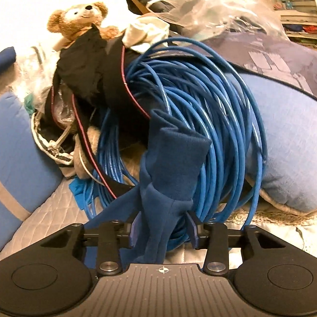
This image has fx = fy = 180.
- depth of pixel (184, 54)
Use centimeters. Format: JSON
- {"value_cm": 19.1}
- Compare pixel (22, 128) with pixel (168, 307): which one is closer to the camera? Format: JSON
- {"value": "pixel (168, 307)"}
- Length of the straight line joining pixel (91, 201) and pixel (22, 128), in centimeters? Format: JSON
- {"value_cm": 27.9}
